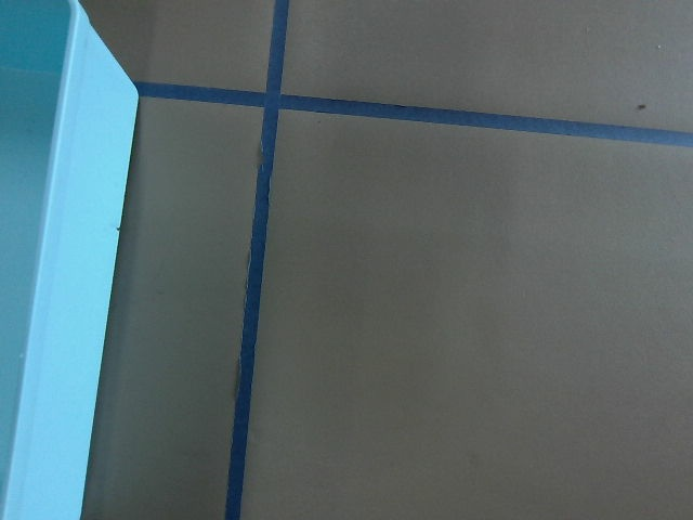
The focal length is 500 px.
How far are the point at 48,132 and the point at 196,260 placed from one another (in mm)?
134

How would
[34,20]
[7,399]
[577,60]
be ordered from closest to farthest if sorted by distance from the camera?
[34,20], [7,399], [577,60]

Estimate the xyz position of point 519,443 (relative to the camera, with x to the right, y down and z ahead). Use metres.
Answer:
(0.118, 0.127, 0.344)

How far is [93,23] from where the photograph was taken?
0.348 metres

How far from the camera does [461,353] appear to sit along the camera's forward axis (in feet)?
1.134

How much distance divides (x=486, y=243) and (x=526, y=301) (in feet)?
0.161

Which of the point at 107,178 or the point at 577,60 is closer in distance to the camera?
the point at 107,178

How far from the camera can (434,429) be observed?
1.125ft

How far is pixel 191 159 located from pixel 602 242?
0.960ft

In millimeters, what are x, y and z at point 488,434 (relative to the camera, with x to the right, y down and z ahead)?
(97, 121, 344)

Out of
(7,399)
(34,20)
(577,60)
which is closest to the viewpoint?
(34,20)

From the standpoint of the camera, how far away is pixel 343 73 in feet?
1.154

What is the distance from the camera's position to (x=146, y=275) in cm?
34.2

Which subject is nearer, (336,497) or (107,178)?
(107,178)

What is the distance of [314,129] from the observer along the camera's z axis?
0.349 meters

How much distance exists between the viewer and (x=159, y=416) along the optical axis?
1.111 feet

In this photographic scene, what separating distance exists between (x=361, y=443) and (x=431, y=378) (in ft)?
0.214

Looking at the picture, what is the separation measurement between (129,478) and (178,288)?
0.131m

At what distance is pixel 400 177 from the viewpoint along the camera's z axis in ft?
1.147

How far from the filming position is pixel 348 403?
0.342 meters

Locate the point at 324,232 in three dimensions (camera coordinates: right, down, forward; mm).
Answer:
(-16, -18, 347)

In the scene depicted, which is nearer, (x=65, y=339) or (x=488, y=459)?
(x=65, y=339)

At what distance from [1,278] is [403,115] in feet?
0.970
